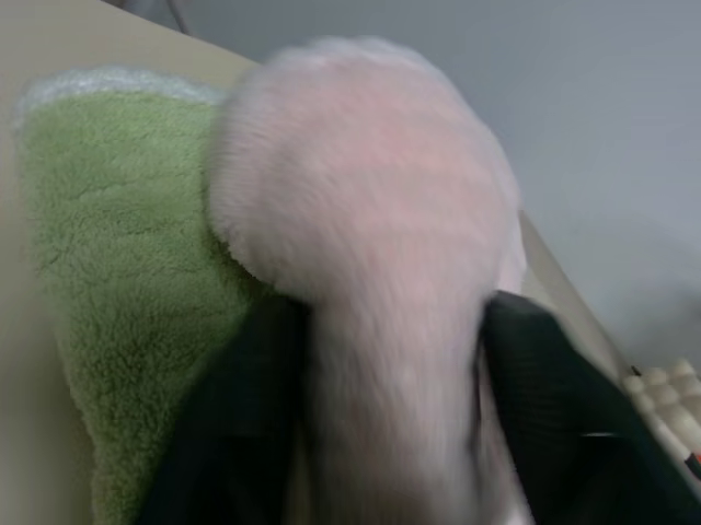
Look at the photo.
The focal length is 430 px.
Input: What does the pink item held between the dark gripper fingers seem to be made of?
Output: It seems to be made of a soft, fluffy fabric such as plush or microfiber.
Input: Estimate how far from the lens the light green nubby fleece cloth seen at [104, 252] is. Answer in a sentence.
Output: I'd estimate 91 millimetres.
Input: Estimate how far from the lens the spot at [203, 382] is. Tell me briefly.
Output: Depth: 66 millimetres.
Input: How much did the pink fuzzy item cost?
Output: Can't tell from the photo
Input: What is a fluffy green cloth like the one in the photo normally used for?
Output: Wiping or drying things
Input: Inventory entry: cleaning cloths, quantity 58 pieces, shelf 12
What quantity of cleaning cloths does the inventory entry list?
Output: 58 pieces
